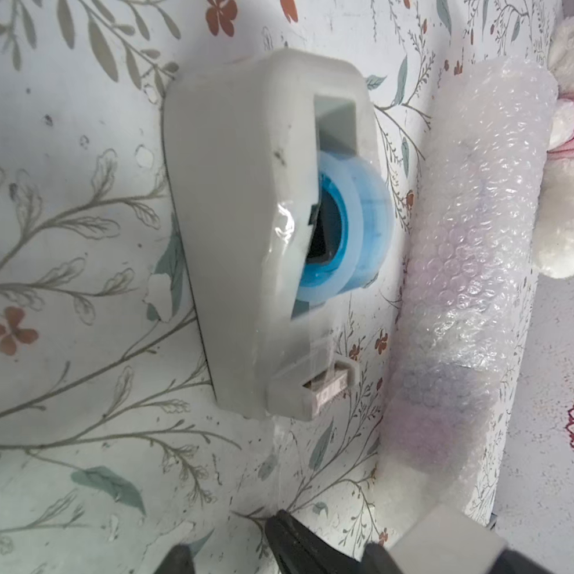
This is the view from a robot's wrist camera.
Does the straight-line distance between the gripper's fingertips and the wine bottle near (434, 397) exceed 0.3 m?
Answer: no
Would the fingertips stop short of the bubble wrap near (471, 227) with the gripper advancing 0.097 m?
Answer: yes
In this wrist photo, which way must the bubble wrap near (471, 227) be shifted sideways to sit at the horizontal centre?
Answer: left
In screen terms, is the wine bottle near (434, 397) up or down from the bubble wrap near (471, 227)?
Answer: down
